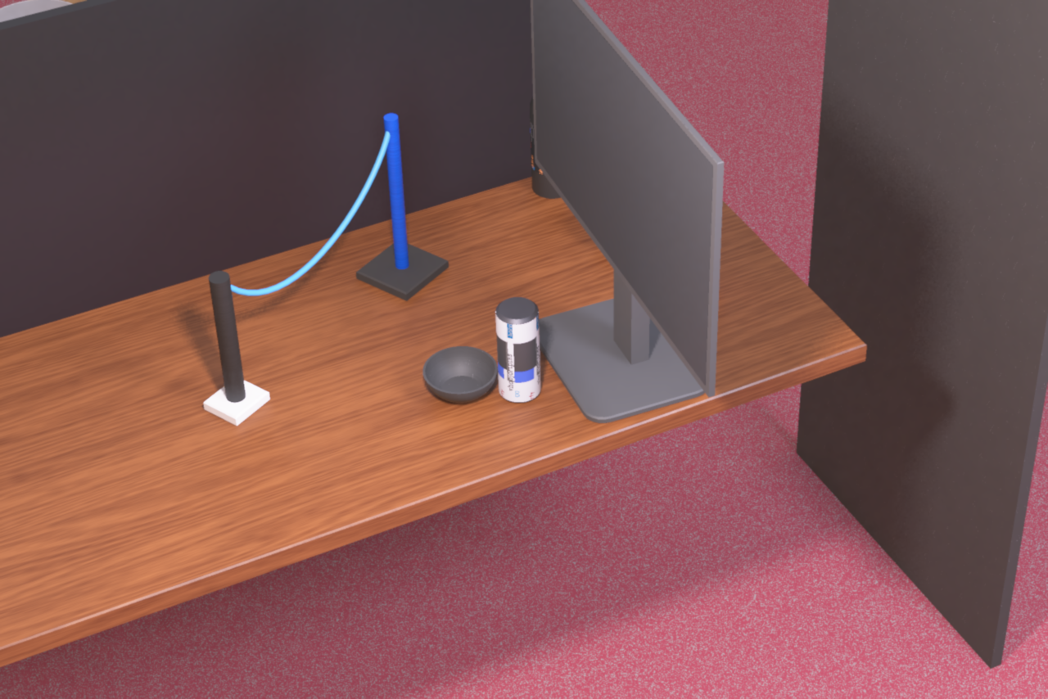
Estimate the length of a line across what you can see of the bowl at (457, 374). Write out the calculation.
Actual size ≈ 9.2 cm
Edge pixels: (423, 374), (496, 374)
Apparent size = 496 - 423 = 73 px
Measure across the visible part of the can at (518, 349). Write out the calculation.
Actual size ≈ 5.2 cm
Edge pixels: (497, 350), (538, 349)
Apparent size = √((538 - 497)² + (350 - 349)²) = 41 px
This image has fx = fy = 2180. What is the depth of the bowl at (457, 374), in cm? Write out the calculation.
Distance = focal length × actual size / apparent size = 2180 × 9.2 / 73 = 274.7 cm
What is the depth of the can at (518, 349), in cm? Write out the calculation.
Distance = focal length × actual size / apparent size = 2180 × 5.2 / 41 = 276.5 cm
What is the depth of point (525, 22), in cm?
330.9
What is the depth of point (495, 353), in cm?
281.6
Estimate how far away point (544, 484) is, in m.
3.723
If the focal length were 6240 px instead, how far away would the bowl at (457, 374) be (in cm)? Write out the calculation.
Distance = focal length × actual size / apparent size = 6240 × 9.2 / 73 = 786.4 cm
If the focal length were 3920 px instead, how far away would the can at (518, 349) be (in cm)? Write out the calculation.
Distance = focal length × actual size / apparent size = 3920 × 5.2 / 41 = 497.2 cm
